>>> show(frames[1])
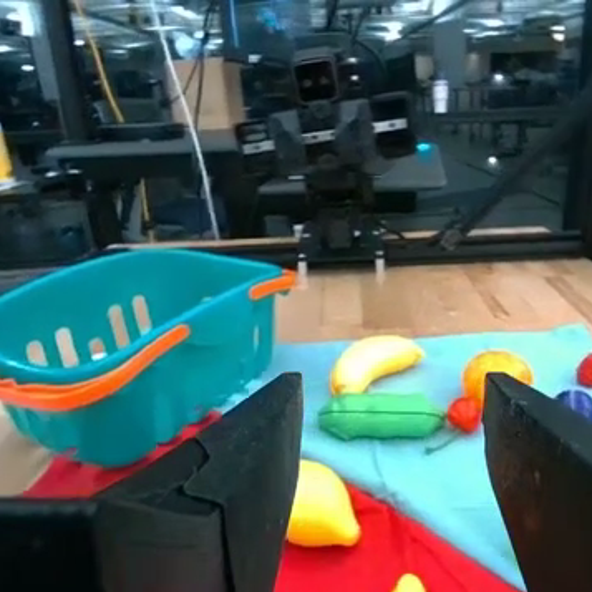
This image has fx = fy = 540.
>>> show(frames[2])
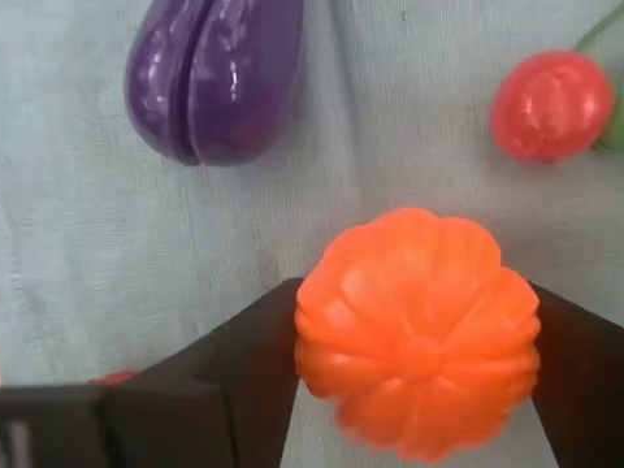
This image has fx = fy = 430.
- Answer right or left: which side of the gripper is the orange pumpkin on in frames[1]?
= right
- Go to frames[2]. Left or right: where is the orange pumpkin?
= right
